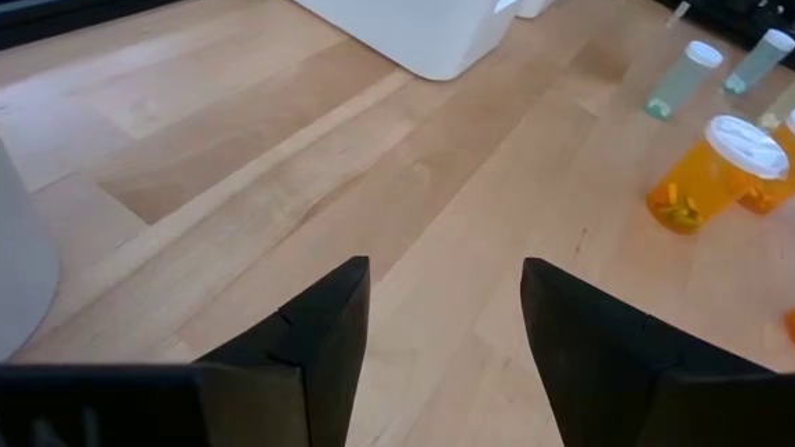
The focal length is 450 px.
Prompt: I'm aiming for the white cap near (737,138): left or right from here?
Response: right

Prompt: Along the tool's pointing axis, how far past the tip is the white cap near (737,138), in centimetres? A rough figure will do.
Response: 15

